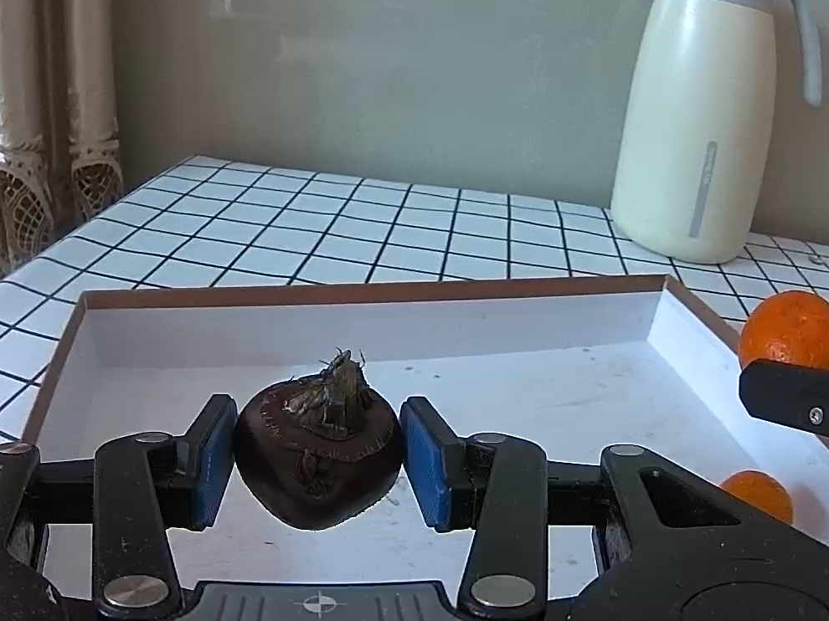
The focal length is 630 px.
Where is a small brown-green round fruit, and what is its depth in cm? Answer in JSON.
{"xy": [318, 447], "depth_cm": 12.6}
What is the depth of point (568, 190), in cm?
59.7
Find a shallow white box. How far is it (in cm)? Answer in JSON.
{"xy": [579, 367], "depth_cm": 32.9}
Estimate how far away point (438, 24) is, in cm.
57.2
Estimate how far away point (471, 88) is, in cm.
58.7
